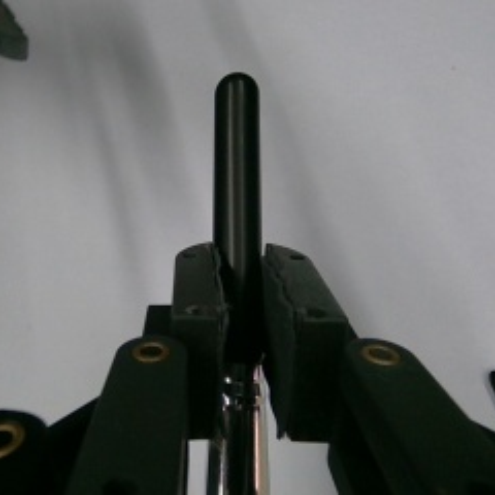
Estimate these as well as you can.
the depth at the black pen-like rod located at (234, 213)?
Answer:
roughly 0.091 m
Okay, and how long is the black pen-like rod located at (234, 213)?
Answer:
roughly 0.060 m
